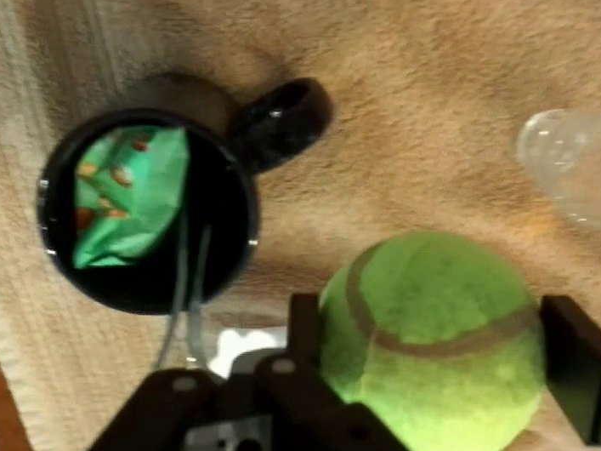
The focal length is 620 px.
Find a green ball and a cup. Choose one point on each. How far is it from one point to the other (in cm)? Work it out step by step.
Green ball: at (436, 373), depth ≈ 13.9 cm
Cup: at (593, 164), depth ≈ 33.0 cm
Gap across the image ≈ 14.4 cm
Depth gap = 33.0 - 13.9 = 19.1 cm
Straight-line distance = sqrt(gap across the image^2 + depth gap^2) = sqrt(14.4^2 + 19.1^2) = 23.9 cm
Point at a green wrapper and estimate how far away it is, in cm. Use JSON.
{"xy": [130, 198], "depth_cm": 24.3}
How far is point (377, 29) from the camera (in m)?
0.29
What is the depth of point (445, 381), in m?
0.14
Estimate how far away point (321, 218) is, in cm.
33.0
